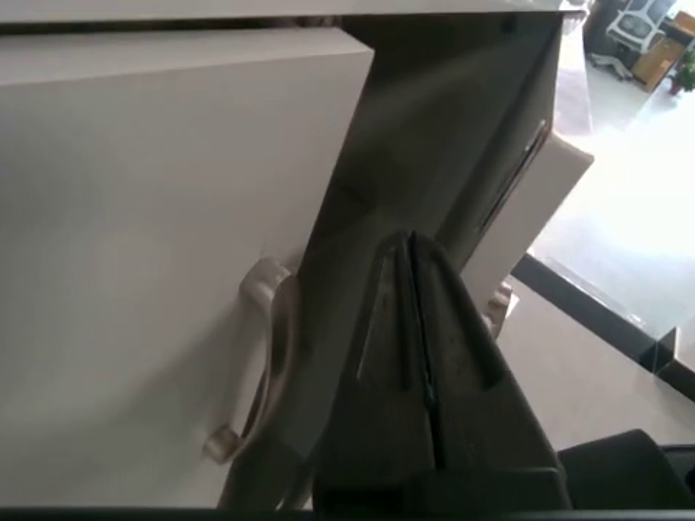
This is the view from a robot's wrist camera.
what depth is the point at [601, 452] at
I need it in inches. The depth is 11.6 inches.
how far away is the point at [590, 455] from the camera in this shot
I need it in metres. That's 0.295 metres.
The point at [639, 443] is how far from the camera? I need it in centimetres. About 29.2 centimetres from the camera.
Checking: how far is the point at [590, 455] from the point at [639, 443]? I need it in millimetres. I get 33 millimetres.
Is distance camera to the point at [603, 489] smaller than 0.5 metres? Yes
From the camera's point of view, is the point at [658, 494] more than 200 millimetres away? Yes
